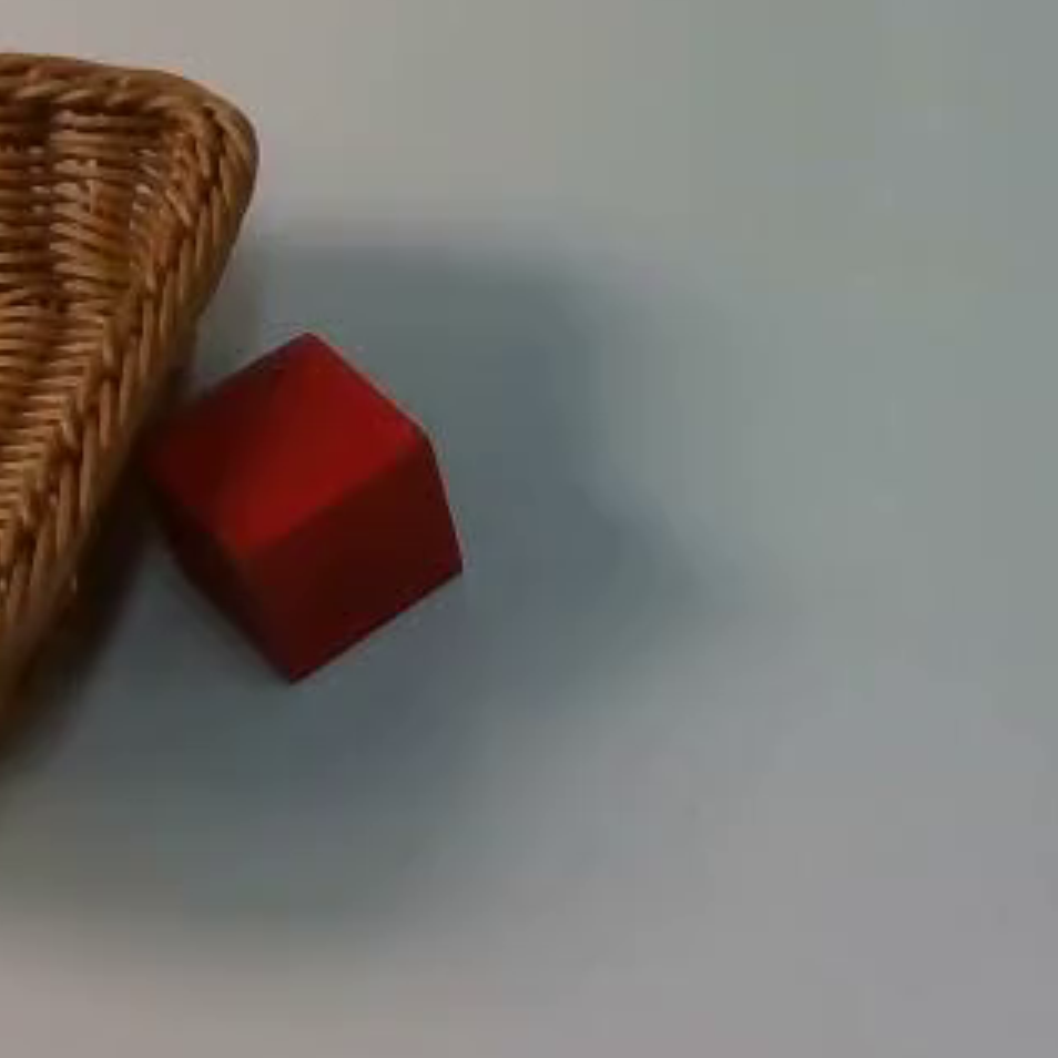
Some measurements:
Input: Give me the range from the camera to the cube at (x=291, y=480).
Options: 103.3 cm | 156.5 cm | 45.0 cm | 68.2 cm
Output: 45.0 cm
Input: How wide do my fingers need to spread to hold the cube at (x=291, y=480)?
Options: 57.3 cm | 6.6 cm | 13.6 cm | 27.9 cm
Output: 6.6 cm
